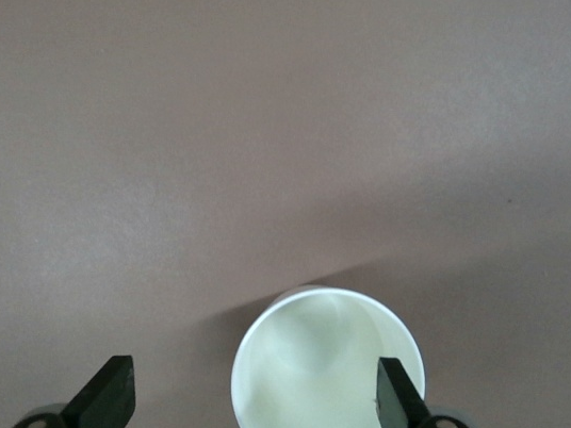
Range to point x=346, y=19? Report lengths in inches.
9.8 in
Guess how far point x=81, y=175 is from the lens. Report lengths in inches.
9.5 in
Estimate the distance that separates point x=75, y=302 and point x=238, y=279. Report lengths in inches.
3.8 in
